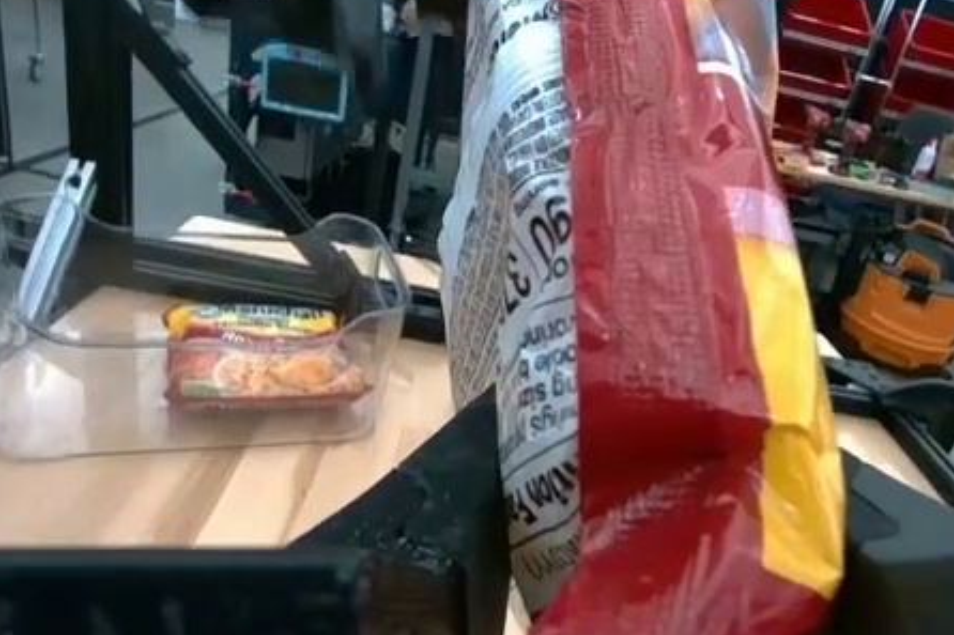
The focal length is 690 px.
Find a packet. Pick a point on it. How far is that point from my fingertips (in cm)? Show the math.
Where the fingertips would meet: at (597, 405), depth ≈ 10.9 cm
Packet: at (257, 358), depth ≈ 40.7 cm
Ahead = object depth - fingertip depth = 40.7 - 10.9 = 29.8 cm
Right of the fingertips ≈ -17.1 cm
Down from the fingertips ≈ 2.3 cm
Distance = √(ahead² + right² + down²) = √(29.8² + (-17.1)² + 2.3²) = 34.4 cm
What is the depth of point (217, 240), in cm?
66.8
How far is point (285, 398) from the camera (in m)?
0.426
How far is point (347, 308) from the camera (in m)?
0.574
